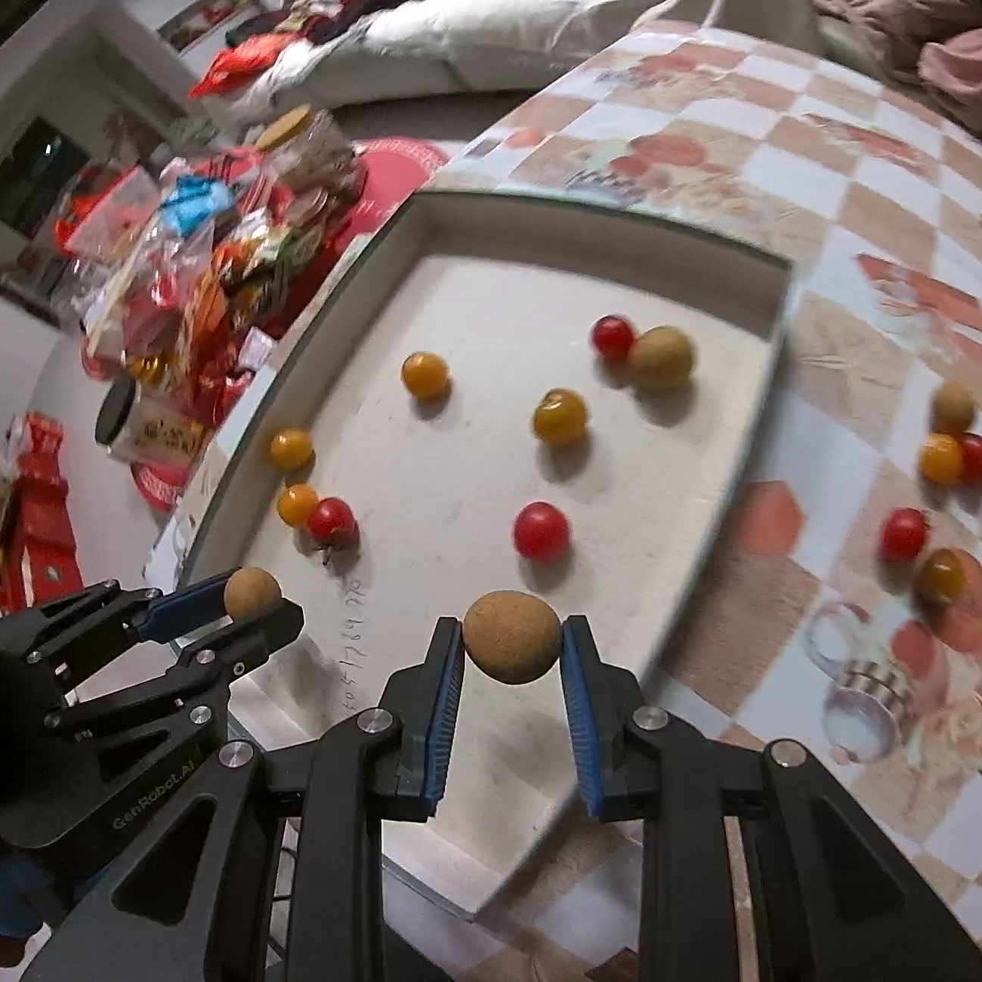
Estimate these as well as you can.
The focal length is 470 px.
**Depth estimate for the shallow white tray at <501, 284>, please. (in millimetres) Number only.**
221

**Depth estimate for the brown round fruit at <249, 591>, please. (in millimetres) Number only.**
161

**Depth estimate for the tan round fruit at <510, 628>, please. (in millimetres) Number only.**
111

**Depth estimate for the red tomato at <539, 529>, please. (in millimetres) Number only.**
165

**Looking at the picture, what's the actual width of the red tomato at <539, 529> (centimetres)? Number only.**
2.0

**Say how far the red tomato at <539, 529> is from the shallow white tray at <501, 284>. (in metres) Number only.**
0.138

